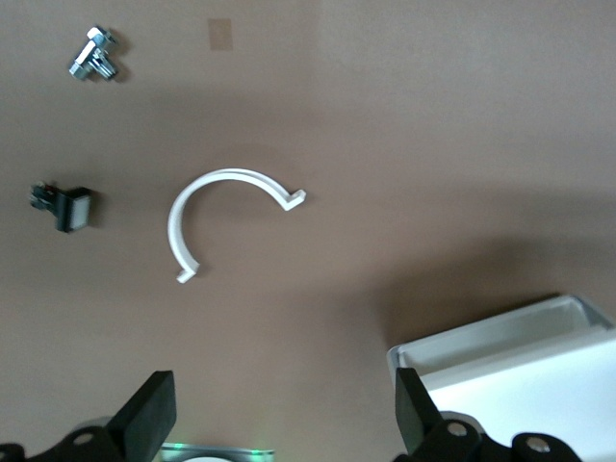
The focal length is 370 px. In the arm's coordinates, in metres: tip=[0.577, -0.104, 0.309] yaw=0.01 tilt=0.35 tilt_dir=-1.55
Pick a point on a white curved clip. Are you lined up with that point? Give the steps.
White curved clip: at (287, 201)
Where the gripper would land: (299, 176)
Error right in the picture ~ -0.015 m
Error up in the picture ~ -0.025 m
Picture right, in the arm's axes = (cos(yaw), sin(yaw)) = (cos(0.01), sin(0.01)) = (1.000, 0.010)
Picture up, in the arm's axes = (-sin(yaw), cos(yaw)) = (-0.010, 1.000)
Move = error right * picture right + error up * picture up = -0.015 * (1.000, 0.010) + (-0.025) * (-0.010, 1.000) = (-0.015, -0.025) m
Goal = tip + move = (0.577, -0.104) + (-0.015, -0.025) = (0.562, -0.129) m
Distance to move = sqrt((-0.015)**2 + (-0.025)**2) = 0.029 m
Lined up (within 0.02 m)? 0.029 >= 0.02, so no
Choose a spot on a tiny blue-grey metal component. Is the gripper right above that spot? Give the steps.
Tiny blue-grey metal component: at (92, 58)
Where the gripper would land: (299, 176)
Error right in the picture ~ -0.207 m
Error up in the picture ~ 0.134 m
Picture right, in the arm's axes = (cos(yaw), sin(yaw)) = (cos(0.01), sin(0.01)) = (1.000, 0.010)
Picture up, in the arm's axes = (-sin(yaw), cos(yaw)) = (-0.010, 1.000)
Move = error right * picture right + error up * picture up = -0.207 * (1.000, 0.010) + 0.134 * (-0.010, 1.000) = (-0.208, 0.132) m
Goal = tip + move = (0.577, -0.104) + (-0.208, 0.132) = (0.369, 0.028) m
Distance to move = sqrt((-0.208)**2 + 0.132**2) = 0.246 m
Lined up (within 0.02 m)? 0.246 >= 0.02, so no
